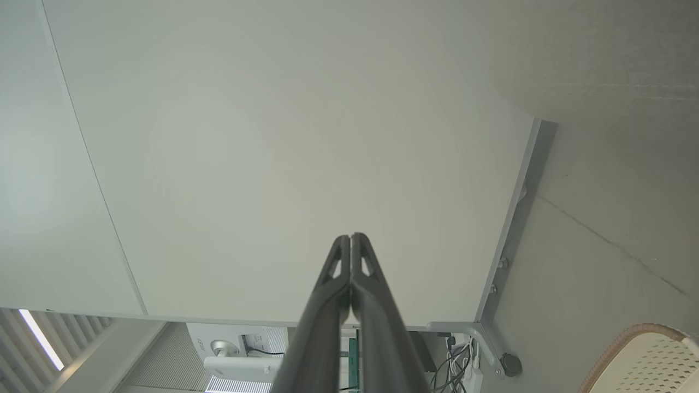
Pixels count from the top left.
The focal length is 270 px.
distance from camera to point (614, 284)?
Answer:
49 centimetres
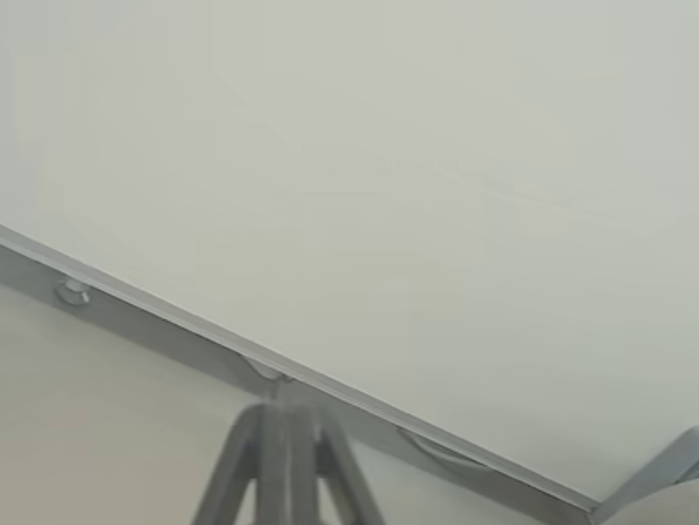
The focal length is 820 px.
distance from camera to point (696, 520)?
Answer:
62 centimetres
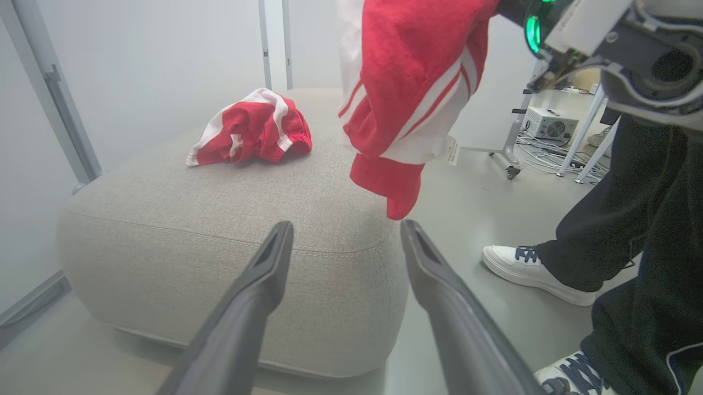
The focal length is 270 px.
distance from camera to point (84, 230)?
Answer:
35 centimetres
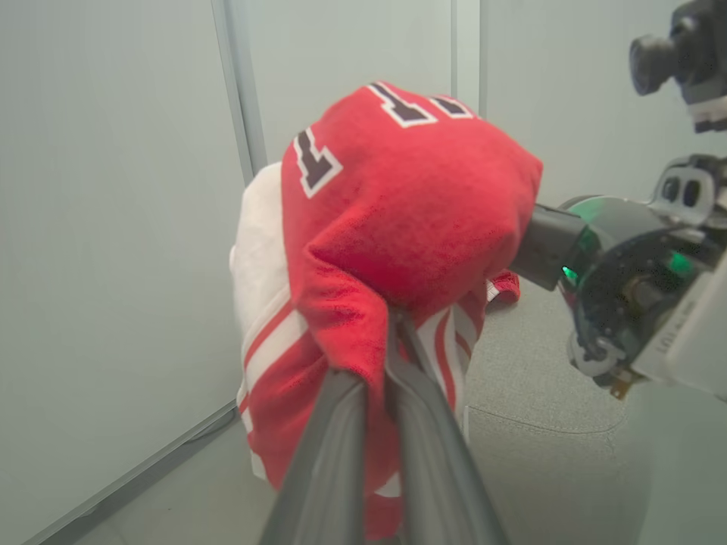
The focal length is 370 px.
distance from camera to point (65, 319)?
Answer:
56 centimetres
